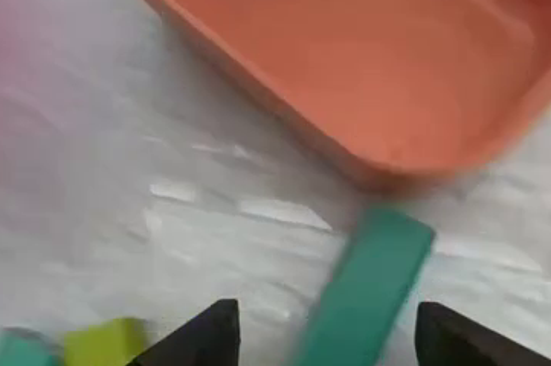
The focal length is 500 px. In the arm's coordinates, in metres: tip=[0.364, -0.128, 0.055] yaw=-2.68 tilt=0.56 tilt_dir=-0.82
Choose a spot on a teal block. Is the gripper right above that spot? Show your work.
Teal block: pixel (373, 278)
Where the gripper would land: (345, 326)
Error right in the picture ~ 0.010 m
Error up in the picture ~ 0.015 m
Picture right, in the arm's axes = (cos(yaw), sin(yaw)) = (cos(-2.68), sin(-2.68)) = (-0.895, -0.445)
Picture up, in the arm's axes = (-sin(yaw), cos(yaw)) = (0.445, -0.895)
Move = error right * picture right + error up * picture up = 0.010 * (-0.895, -0.445) + 0.015 * (0.445, -0.895) = (-0.002, -0.018) m
Goal = tip + move = (0.364, -0.128) + (-0.002, -0.018) = (0.362, -0.146) m
Distance to move = sqrt((-0.002)**2 + (-0.018)**2) = 0.018 m
Lined up (within 0.02 m)? 0.018 < 0.02, so yes
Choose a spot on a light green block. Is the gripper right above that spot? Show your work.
Light green block: pixel (106, 345)
Where the gripper would land: (345, 326)
Error right in the picture ~ -0.079 m
Error up in the picture ~ -0.006 m
Picture right, in the arm's axes = (cos(yaw), sin(yaw)) = (cos(-2.68), sin(-2.68)) = (-0.895, -0.445)
Picture up, in the arm's axes = (-sin(yaw), cos(yaw)) = (0.445, -0.895)
Move = error right * picture right + error up * picture up = -0.079 * (-0.895, -0.445) + (-0.006) * (0.445, -0.895) = (0.068, 0.041) m
Goal = tip + move = (0.364, -0.128) + (0.068, 0.041) = (0.432, -0.087) m
Distance to move = sqrt(0.068**2 + 0.041**2) = 0.079 m
Lined up (within 0.02 m)? 0.079 >= 0.02, so no
